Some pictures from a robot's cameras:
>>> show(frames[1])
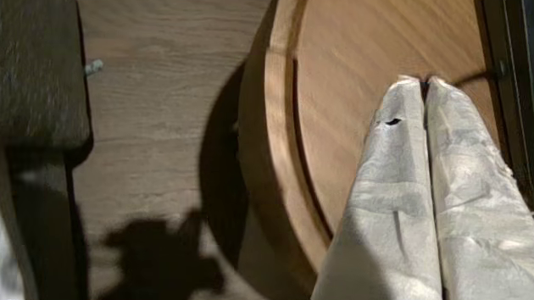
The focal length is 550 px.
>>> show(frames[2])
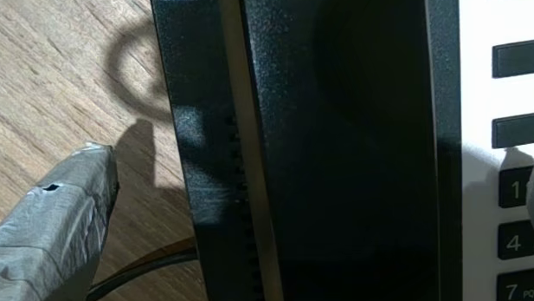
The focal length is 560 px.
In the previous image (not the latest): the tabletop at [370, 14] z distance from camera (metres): 0.34
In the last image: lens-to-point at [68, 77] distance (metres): 0.18
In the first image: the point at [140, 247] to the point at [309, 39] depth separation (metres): 0.56
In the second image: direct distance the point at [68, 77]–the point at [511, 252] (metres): 0.14
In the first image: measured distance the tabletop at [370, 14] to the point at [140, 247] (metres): 0.65
